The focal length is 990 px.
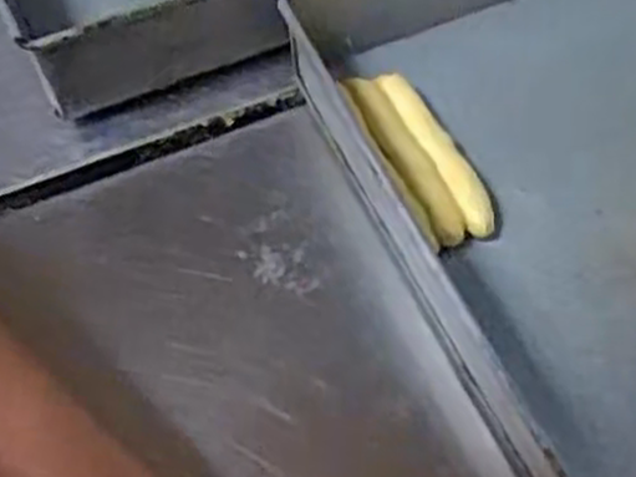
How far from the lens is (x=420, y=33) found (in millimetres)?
526

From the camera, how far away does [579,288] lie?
0.44 meters

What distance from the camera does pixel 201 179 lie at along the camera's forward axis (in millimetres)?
493

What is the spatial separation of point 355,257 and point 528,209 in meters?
0.09

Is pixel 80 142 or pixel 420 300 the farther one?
pixel 80 142

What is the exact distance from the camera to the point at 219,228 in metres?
0.47

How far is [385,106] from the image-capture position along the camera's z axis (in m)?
0.48

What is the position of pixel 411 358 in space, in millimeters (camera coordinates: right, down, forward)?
(41, 51, 428)

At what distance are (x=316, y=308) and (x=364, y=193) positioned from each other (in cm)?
5.7

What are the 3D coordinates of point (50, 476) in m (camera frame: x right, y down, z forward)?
(-0.086, 0.077, 0.340)

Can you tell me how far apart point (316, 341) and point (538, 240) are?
11.2cm

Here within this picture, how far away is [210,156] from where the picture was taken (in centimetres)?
50.2

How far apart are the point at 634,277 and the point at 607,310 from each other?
2.3 centimetres

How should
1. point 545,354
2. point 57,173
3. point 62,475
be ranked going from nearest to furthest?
point 62,475, point 545,354, point 57,173

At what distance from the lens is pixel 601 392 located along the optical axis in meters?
0.41

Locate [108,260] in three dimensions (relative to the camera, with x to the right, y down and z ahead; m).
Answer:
(-0.094, 0.009, 0.463)

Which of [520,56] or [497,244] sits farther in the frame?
[520,56]

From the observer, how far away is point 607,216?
0.46 meters

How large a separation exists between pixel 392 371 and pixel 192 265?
105mm

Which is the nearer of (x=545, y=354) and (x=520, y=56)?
(x=545, y=354)

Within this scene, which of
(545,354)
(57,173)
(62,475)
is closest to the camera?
(62,475)

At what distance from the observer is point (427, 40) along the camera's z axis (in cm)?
52.8
